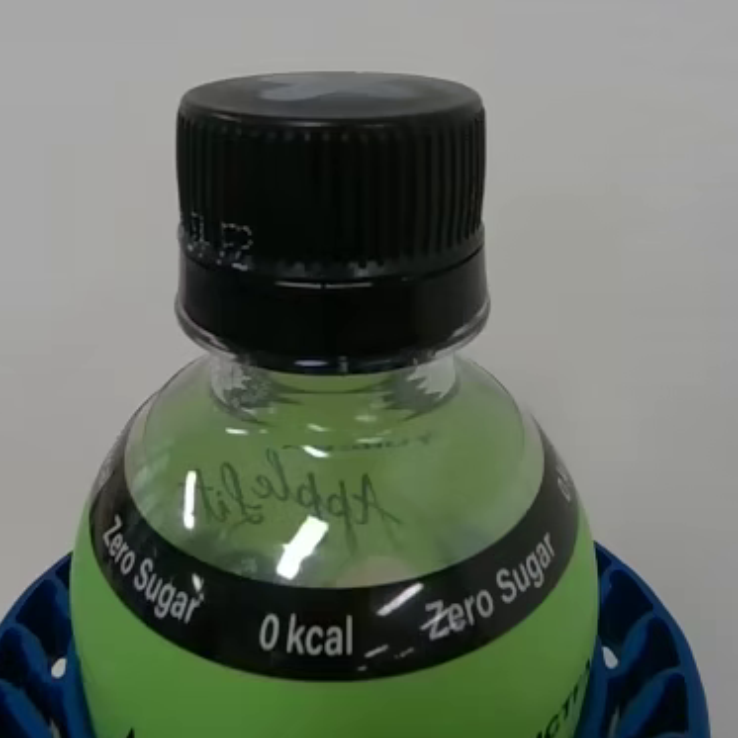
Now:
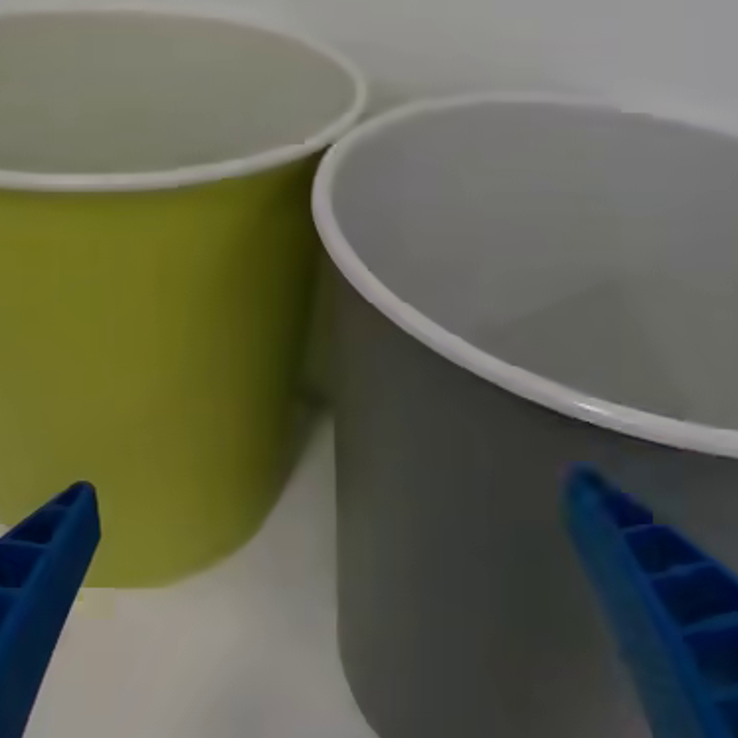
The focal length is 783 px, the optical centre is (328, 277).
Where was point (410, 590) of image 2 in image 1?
out of view
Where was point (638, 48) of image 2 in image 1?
out of view
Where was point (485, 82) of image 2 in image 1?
out of view
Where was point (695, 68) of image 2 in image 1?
out of view
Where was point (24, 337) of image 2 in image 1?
out of view
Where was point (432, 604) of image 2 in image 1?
out of view
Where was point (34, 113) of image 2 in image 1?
out of view
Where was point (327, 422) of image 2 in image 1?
out of view
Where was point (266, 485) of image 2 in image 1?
out of view
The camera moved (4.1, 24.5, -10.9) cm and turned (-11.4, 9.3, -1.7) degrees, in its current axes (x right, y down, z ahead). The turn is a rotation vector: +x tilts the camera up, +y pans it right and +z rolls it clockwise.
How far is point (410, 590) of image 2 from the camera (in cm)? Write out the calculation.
In image 1: out of view, so can't triangulate
Depth by eye ≈ 25.2 cm
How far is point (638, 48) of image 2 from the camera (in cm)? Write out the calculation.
In image 1: out of view, so can't triangulate
Depth by eye ≈ 32.5 cm
